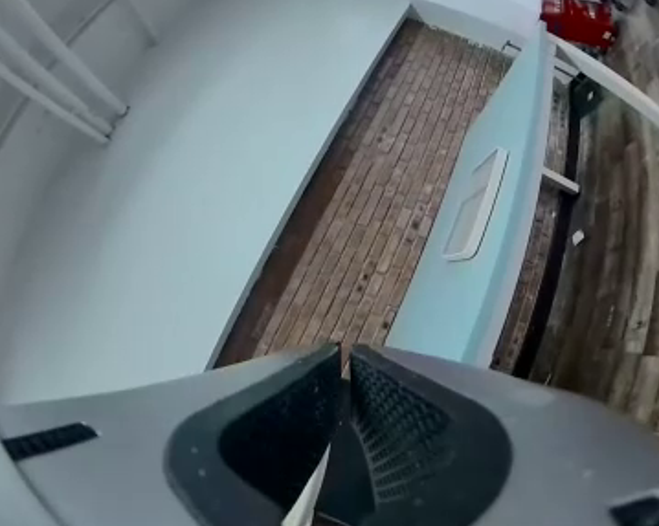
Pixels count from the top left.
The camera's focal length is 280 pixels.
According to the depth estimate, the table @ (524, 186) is 0.54 m from the camera.
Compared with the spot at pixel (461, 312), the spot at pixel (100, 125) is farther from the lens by 0.76 m.
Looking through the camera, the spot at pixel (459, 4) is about 1.32 m away.
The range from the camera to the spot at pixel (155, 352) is 1.28 m.
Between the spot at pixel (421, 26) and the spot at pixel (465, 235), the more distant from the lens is the spot at pixel (421, 26).
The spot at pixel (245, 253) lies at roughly 1.30 m from the camera.
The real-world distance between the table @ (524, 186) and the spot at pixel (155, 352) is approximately 1.65 m.
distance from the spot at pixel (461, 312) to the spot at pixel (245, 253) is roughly 1.01 m
